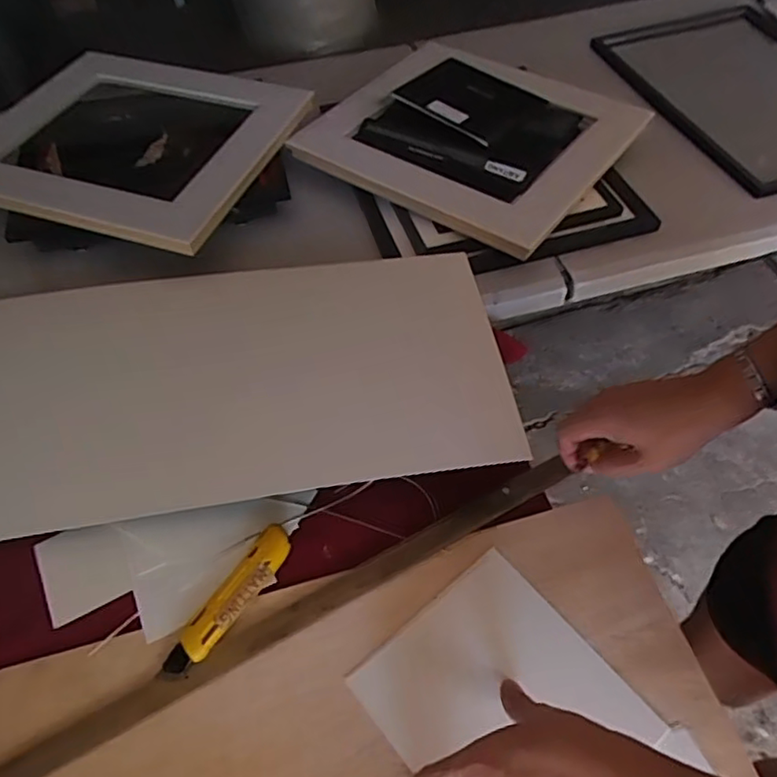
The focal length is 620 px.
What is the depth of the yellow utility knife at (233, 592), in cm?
54.2
